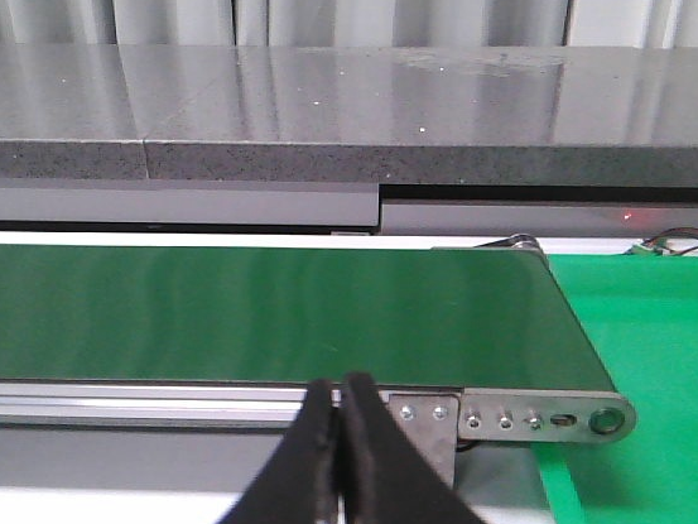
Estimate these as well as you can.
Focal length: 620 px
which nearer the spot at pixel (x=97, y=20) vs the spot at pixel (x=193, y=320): The spot at pixel (x=193, y=320)
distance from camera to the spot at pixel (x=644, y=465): 35 cm
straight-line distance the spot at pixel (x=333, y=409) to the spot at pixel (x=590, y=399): 23 cm
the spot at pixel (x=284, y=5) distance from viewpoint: 111 cm
